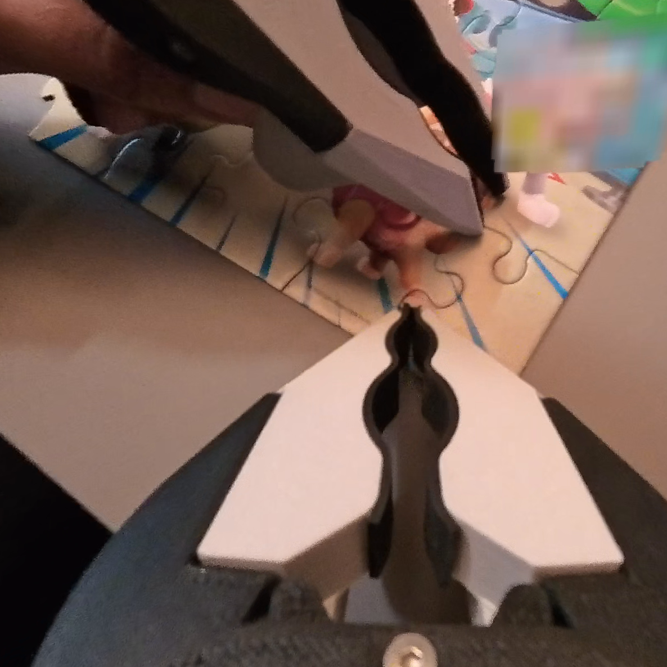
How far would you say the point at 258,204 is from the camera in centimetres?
18.3

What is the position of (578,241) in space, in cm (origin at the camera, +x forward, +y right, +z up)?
(14.9, 8.7, 3.3)

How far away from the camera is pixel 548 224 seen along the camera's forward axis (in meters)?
0.15

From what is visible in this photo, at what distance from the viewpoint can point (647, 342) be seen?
0.13 meters

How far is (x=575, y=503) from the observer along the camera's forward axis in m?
0.07

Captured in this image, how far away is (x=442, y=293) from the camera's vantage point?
0.510ft

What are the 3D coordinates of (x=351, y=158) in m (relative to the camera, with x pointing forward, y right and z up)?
(0.120, 0.006, 0.045)

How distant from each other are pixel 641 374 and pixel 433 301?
73 millimetres

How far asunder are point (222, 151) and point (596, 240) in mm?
148

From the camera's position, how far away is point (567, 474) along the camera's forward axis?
0.07 meters

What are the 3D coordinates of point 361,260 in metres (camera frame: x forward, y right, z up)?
(0.166, 0.011, 0.026)

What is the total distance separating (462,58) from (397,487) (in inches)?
5.23

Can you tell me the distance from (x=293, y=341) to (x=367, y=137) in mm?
74

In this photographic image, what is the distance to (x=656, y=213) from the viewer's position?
145mm

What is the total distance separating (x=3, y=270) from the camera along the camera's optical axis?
0.652 ft

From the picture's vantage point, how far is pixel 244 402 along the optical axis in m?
0.16
